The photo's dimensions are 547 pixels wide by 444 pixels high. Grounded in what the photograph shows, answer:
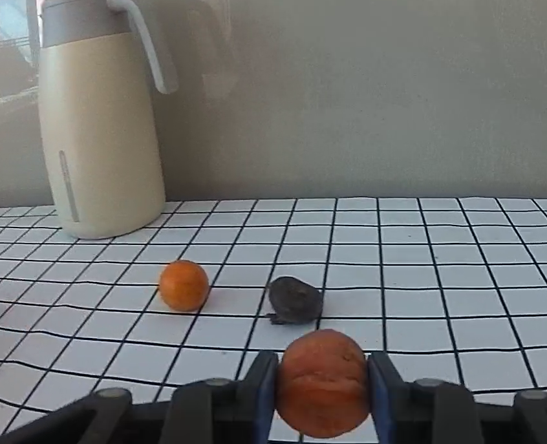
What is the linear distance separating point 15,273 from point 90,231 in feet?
0.32

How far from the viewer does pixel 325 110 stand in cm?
55.7

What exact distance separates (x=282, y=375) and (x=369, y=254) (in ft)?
1.03

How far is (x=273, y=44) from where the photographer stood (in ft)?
1.77

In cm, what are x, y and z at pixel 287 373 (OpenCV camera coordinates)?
(0.3, 4.1, 12.8)

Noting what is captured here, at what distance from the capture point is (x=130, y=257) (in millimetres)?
471

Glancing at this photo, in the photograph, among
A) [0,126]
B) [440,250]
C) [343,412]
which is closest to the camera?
[343,412]

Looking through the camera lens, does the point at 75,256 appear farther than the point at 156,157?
No

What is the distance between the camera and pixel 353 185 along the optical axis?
0.58 meters

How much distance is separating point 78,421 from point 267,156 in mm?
526

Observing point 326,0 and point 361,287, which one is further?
point 326,0

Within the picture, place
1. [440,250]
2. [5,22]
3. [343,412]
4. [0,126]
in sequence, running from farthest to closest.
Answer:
[0,126]
[5,22]
[440,250]
[343,412]

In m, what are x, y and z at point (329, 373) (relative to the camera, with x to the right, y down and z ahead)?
(0.014, 0.040, 0.123)

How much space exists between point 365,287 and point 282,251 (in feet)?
0.33

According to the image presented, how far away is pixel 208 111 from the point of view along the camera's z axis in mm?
583

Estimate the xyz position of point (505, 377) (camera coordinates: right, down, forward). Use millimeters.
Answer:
(143, 97, 264)

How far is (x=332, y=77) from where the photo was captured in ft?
1.77

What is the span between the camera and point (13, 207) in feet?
2.28

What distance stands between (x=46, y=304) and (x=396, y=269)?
0.31 m

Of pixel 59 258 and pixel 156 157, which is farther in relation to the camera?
pixel 156 157

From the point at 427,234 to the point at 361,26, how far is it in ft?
0.82

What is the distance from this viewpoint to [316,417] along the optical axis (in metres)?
0.12

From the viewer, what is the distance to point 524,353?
282mm
